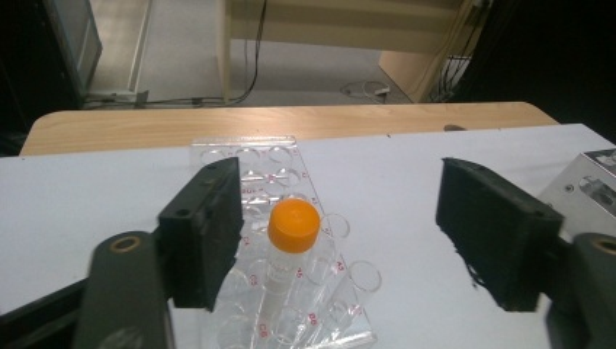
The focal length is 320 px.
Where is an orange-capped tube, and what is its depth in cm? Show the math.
Position in the image: (292, 239)
Edge pixels: (287, 252), (300, 200)
Apparent size = sqrt((300 - 287)**2 + (252 - 200)**2) = 54 px
Actual size ~ 2.2 cm
Distance from the camera = focal length * actual size / apparent size = 320 * 2.2 / 54 = 13.0 cm
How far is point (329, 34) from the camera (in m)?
1.459
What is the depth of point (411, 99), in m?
1.955
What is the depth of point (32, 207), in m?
0.245
